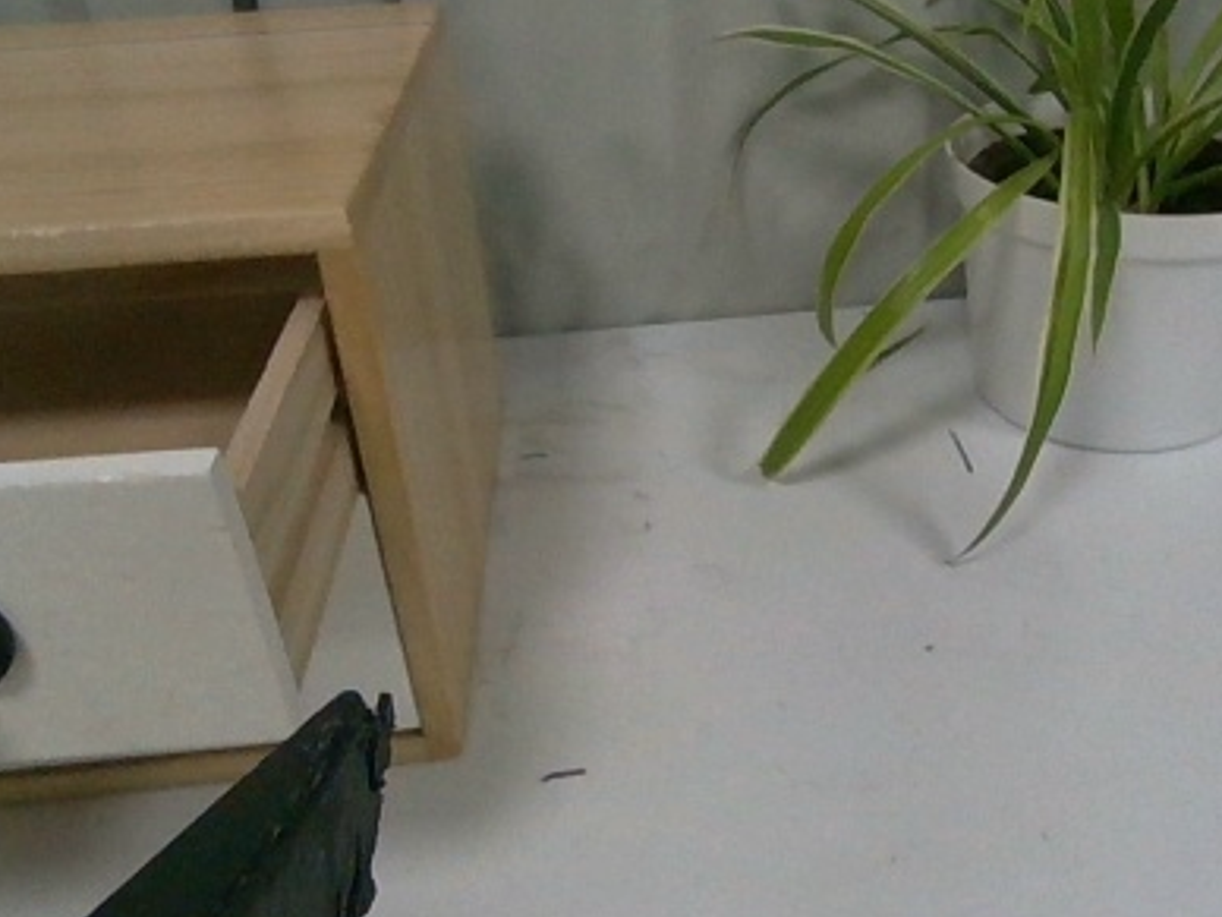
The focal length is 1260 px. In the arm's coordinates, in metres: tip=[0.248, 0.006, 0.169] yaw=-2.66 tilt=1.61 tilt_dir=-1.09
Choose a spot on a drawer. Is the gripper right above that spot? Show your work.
Drawer: pixel (45, 606)
Where the gripper would land: below the picture
Gap right in the picture ≈ -0.164 m
Gap up in the picture ≈ 0.148 m
Picture right, in the arm's axes = (cos(yaw), sin(yaw)) = (cos(-2.66), sin(-2.66)) = (-0.886, -0.463)
Picture up, in the arm's axes = (-sin(yaw), cos(yaw)) = (0.463, -0.886)
Move = gap right × picture right + gap up × picture up = -0.164 × (-0.886, -0.463) + 0.148 × (0.463, -0.886) = (0.214, -0.055) m
Goal = tip + move = (0.248, 0.006) + (0.214, -0.055) = (0.462, -0.049) m
Length of the move = √(0.214² + (-0.055)²) = 0.221 m
Lined up (within 0.02 m)? 0.221 ≥ 0.02, so no
